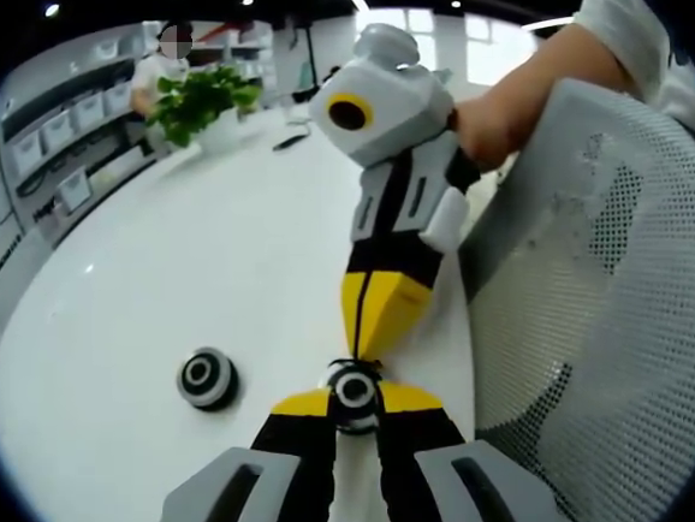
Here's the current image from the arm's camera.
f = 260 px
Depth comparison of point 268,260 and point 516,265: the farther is point 268,260.
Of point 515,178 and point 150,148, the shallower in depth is point 515,178.
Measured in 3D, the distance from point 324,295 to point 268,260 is 8 cm.
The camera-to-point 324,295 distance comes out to 20 cm.
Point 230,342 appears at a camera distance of 17 cm.
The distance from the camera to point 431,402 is 8 cm.
